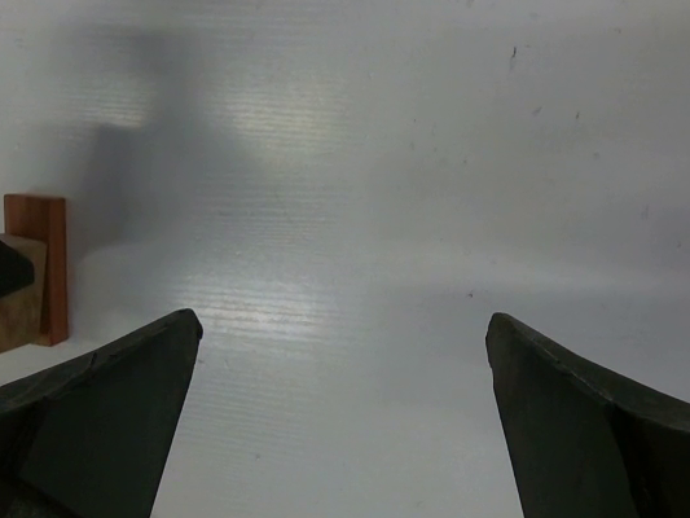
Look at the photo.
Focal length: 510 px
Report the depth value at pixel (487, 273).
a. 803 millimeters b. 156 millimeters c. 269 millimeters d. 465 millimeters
c
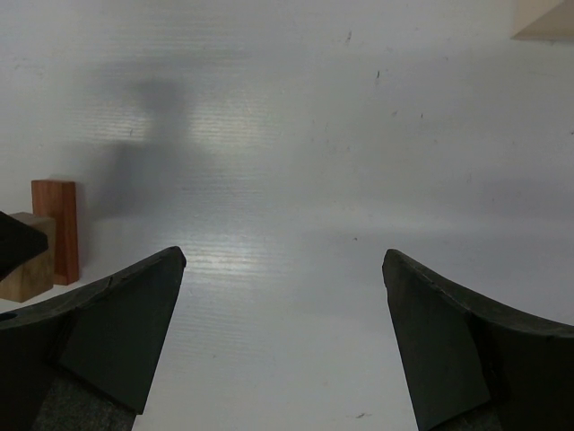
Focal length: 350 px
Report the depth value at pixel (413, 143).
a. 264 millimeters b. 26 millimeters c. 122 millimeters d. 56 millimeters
a
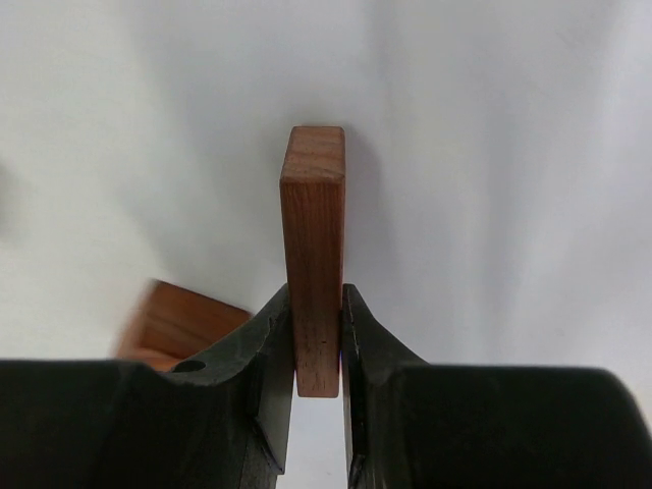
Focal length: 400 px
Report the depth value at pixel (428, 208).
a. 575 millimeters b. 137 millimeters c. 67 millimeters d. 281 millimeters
b
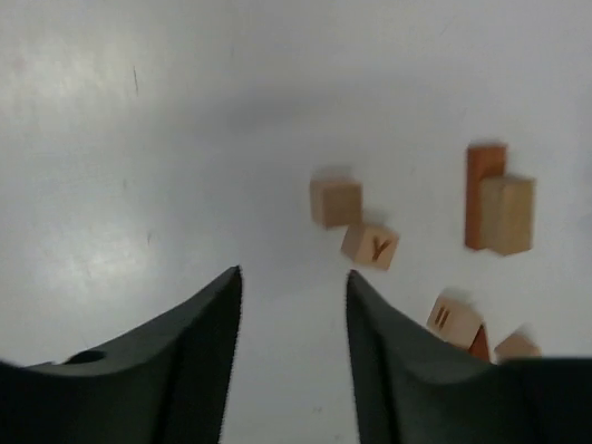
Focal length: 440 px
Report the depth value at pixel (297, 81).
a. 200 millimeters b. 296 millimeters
b
